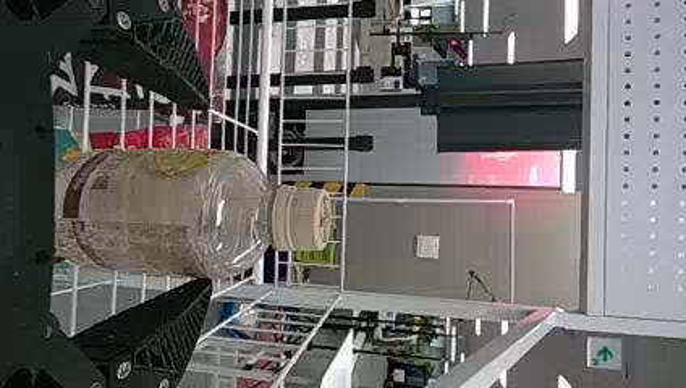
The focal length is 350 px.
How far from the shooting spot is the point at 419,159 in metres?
2.04

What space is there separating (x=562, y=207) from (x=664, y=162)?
1.71 meters

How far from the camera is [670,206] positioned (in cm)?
32.9

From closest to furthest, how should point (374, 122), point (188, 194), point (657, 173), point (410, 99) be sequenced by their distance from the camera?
point (188, 194)
point (657, 173)
point (410, 99)
point (374, 122)

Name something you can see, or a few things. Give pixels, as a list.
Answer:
- clear bottle [162, 212]

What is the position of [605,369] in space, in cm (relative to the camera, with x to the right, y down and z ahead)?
(187.6, 129.1, 253.6)

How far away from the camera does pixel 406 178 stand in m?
2.04

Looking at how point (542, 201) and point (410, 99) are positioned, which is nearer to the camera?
point (410, 99)

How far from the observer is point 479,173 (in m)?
1.97

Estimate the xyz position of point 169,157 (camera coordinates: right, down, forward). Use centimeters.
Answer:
(-9.0, -1.8, 17.6)

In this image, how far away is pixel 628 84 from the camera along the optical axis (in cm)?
33.7

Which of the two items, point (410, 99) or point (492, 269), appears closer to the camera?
point (410, 99)

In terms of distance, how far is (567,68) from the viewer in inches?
48.55

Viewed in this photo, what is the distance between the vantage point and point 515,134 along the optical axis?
1.32 meters

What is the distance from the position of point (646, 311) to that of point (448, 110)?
1075 millimetres

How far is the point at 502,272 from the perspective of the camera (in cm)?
186.9

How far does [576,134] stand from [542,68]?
0.930 ft

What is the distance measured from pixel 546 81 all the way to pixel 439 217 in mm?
918
